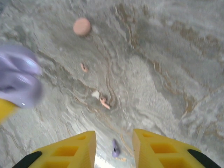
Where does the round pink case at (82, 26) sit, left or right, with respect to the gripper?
left
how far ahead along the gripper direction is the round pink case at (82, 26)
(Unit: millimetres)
322
